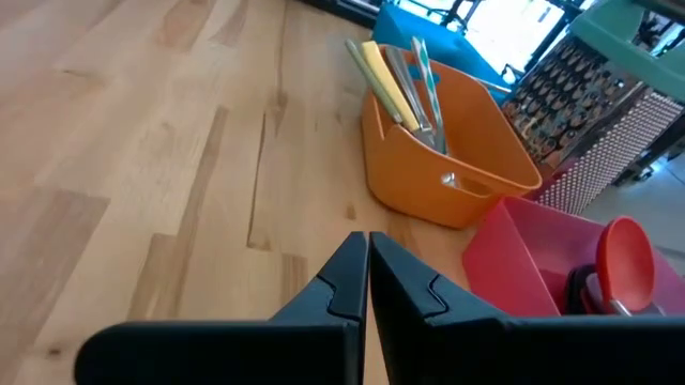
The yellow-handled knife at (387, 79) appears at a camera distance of 36.1 cm.
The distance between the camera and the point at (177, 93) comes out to 31.7 cm.
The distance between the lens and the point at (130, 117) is 27.3 cm.
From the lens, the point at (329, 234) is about 27.1 cm away.
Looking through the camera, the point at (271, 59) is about 43.8 cm away.
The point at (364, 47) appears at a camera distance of 36.4 cm.
